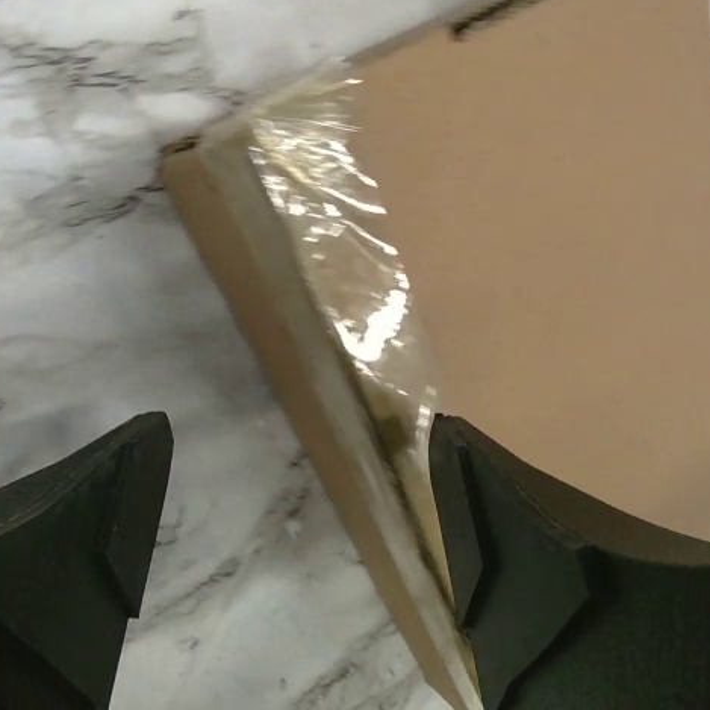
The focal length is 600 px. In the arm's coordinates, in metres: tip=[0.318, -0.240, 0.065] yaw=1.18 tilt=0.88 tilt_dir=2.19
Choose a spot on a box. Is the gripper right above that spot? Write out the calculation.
Box: pixel (538, 143)
Spot straight below the gripper: (218, 391)
Offset right in the picture ≈ 0.069 m
Offset up in the picture ≈ 0.073 m
Picture right, in the arm's axes = (cos(yaw), sin(yaw)) = (cos(1.18), sin(1.18)) = (0.381, 0.925)
Picture up, in the arm's axes = (-sin(yaw), cos(yaw)) = (-0.925, 0.381)
Move = offset right × picture right + offset up × picture up = 0.069 × (0.381, 0.925) + 0.073 × (-0.925, 0.381) = (-0.041, 0.092) m
Goal = tip + move = (0.318, -0.240) + (-0.041, 0.092) = (0.277, -0.148) m
Length of the move = √((-0.041)² + 0.092²) = 0.101 m
Lined up (within 0.02 m)? 0.101 ≥ 0.02, so no
